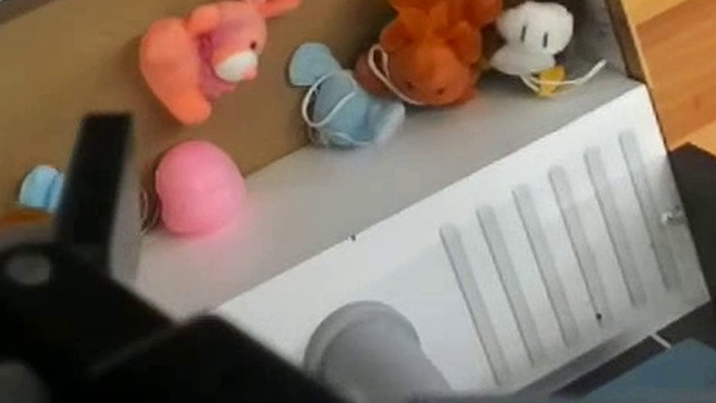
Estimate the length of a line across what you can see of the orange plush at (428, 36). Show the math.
Physical size ≈ 4.3 cm
Opposite edges: (390, 24), (482, 54)
Apparent size = √((482 − 390)² + (54 − 24)²) = 97 px
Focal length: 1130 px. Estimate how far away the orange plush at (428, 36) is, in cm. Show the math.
Depth = focal length × physical size ÷ apparent size = 1130 × 4.3 ÷ 97 = 50.1 cm
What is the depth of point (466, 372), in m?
0.487
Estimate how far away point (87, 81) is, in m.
0.515
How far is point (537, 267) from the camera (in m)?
0.488
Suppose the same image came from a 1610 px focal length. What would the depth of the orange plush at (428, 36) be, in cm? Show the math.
Depth = focal length × physical size ÷ apparent size = 1610 × 4.3 ÷ 97 = 71.4 cm
